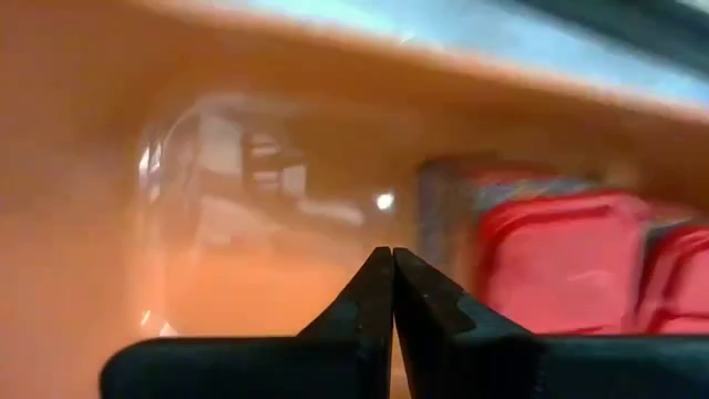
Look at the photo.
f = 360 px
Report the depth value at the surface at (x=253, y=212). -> 16.8 centimeters
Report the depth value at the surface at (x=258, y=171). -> 16.3 centimeters
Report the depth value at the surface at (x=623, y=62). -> 16.4 centimeters
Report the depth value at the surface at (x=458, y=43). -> 15.6 centimeters
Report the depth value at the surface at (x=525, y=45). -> 15.8 centimeters
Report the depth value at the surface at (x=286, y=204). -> 16.9 centimeters
